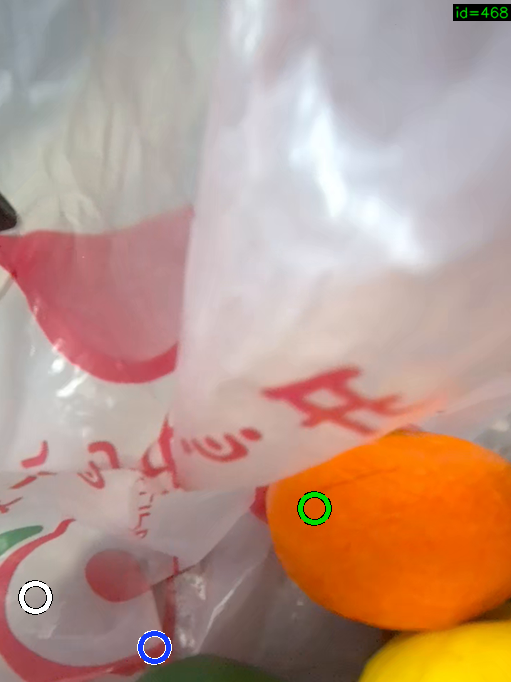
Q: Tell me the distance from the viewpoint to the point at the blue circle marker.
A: about 14.0 cm
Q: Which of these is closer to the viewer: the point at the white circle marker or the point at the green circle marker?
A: the point at the green circle marker
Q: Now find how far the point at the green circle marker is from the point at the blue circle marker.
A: about 8.7 cm
